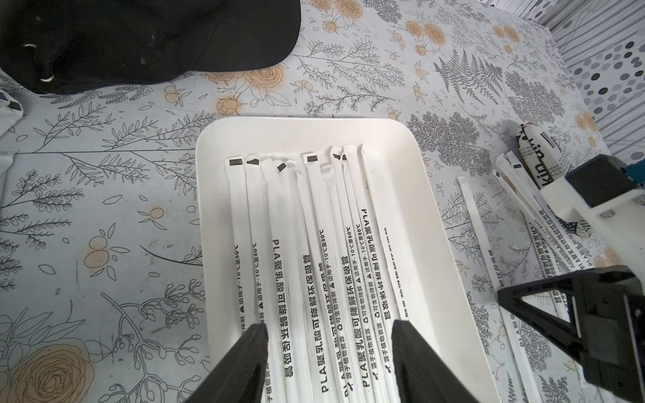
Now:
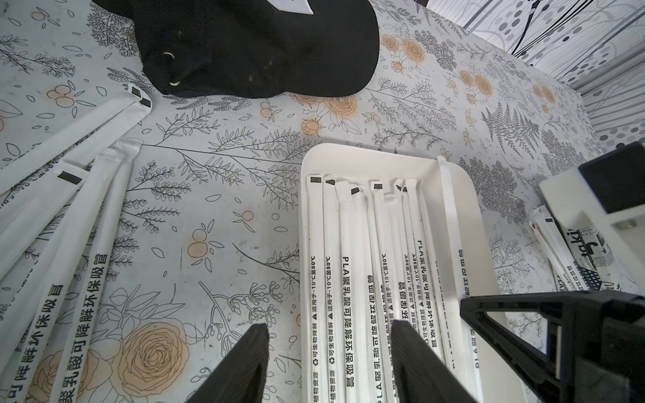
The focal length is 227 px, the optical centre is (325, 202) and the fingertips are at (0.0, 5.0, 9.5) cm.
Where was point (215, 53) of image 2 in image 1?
[74, 34]
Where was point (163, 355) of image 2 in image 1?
[61, 379]
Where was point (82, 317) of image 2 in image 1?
out of view
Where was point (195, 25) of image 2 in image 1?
[48, 5]
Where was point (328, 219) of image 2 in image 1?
[253, 203]
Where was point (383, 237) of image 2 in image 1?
[320, 212]
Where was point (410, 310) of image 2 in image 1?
[356, 284]
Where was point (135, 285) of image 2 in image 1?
[21, 309]
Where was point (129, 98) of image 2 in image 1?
out of view
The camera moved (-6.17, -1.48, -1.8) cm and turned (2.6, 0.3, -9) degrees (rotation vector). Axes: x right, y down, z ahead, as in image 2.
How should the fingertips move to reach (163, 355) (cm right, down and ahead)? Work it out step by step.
Match in image 1: (61, 379)
Lens distortion: small
Without the rotation = (61, 379) rotated by (-2.6, -0.3, 9) degrees = (23, 351)
Disparity in x = 23 - 163 = -140 px
Pixels from centre = 23 - 325 = -302 px
Depth = (focal length * move right - pixels from centre * move ahead) / disparity = (227 * (-6.17) - (-302) * (-1.8)) / (-140) = (-1400.59 - 543.6) / (-140) = -1944.19 / (-140) = 13.9 cm
Right of the camera ≈ -10.0 cm
Down from the camera ≈ 8.8 cm
From the fingertips = (right, down, depth) - fingertips = (-10.0, 8.8, 13.9) - (0.0, 5.0, 9.5) = (-10.0, 3.8, 4.4) cm
Between the fingers? no
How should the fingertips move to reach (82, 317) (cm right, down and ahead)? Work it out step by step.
Match in image 1: out of view, so can't triangulate
Depth by eye ≈ 13.1 cm
Right of the camera ≈ -14.1 cm
Down from the camera ≈ 6.2 cm
From the fingertips = (right, down, depth) - fingertips = (-14.1, 6.2, 13.1) - (0.0, 5.0, 9.5) = (-14.1, 1.2, 3.6) cm
Between the fingers? no
